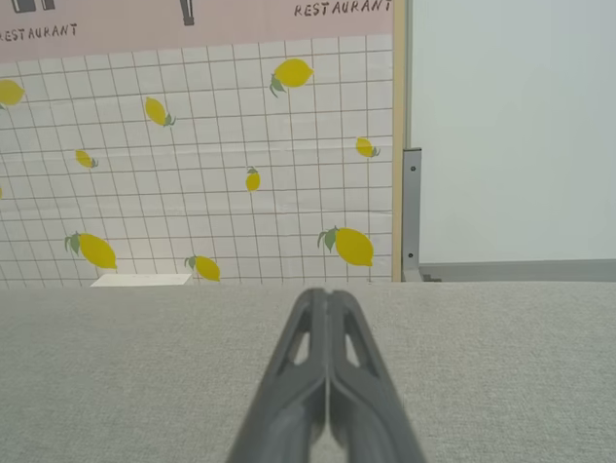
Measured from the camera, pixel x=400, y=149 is 93.3 centimeters away.
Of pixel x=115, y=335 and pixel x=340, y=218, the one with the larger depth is pixel x=340, y=218.
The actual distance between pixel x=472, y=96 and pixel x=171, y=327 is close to 83.9 centimeters.
